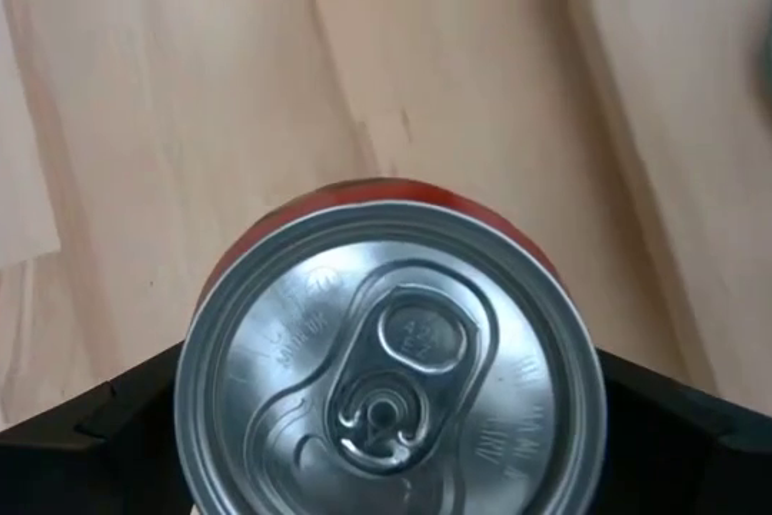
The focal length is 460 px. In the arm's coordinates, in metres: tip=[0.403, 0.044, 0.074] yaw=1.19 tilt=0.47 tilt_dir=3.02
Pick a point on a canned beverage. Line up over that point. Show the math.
Canned beverage: at (391, 392)
Going straight down, the gripper lands at: (381, 339)
Error right in the image ~ 0.003 m
Error up in the image ~ -0.004 m
Image right, in the arm's axes = (cos(yaw), sin(yaw)) = (cos(1.19), sin(1.19)) = (0.372, 0.928)
Image up, in the arm's axes = (-sin(yaw), cos(yaw)) = (-0.928, 0.372)
Move = error right * image right + error up * image up = 0.003 * (0.372, 0.928) + (-0.004) * (-0.928, 0.372) = (0.005, 0.001) m
Goal = tip + move = (0.403, 0.044) + (0.005, 0.001) = (0.408, 0.045) m
Length of the move = sqrt(0.005**2 + 0.001**2) = 0.005 m
Already lined up (within 0.02 m)? 0.005 < 0.02, so yes
